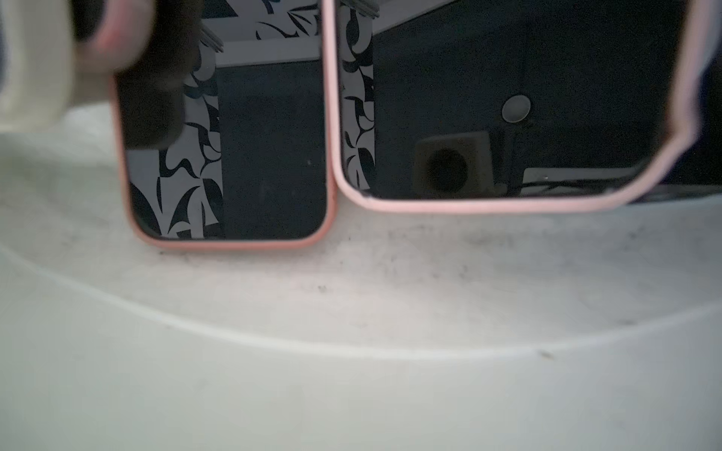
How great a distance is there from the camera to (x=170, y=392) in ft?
0.336

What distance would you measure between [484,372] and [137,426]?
13.9 cm

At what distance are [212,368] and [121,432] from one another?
48mm

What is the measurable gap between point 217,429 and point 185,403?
0.116 feet

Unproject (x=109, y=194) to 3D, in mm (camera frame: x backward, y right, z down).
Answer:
(-97, -93, -12)

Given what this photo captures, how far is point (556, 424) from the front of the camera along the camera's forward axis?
0.289 ft

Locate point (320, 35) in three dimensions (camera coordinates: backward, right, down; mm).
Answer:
(-78, -10, -55)

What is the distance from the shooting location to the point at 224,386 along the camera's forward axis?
0.097 metres

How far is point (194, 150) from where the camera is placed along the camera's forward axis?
91 mm

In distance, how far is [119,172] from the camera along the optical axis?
0.303 ft

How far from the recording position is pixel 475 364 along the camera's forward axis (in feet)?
0.298

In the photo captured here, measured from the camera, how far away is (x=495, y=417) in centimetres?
7.8

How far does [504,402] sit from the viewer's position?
0.073 m

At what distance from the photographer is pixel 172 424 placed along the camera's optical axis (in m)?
0.067

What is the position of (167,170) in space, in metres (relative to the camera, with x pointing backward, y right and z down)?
(-0.093, -0.068, -0.019)
